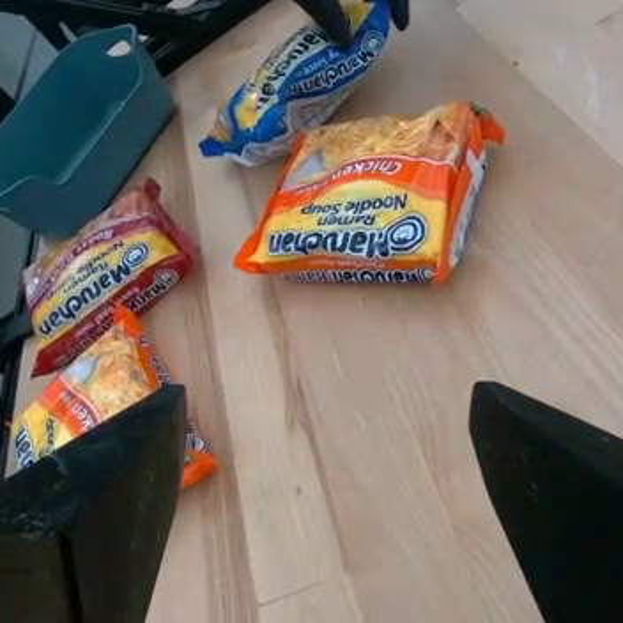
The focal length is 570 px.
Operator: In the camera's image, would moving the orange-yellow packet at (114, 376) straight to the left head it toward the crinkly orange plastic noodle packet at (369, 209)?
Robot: no
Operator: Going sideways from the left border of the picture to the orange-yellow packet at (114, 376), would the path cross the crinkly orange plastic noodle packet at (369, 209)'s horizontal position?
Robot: no
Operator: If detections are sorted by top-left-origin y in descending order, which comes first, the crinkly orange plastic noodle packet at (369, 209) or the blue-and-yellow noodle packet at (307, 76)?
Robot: the crinkly orange plastic noodle packet
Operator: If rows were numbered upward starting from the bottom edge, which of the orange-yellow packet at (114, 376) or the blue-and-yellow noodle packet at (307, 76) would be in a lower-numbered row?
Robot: the orange-yellow packet
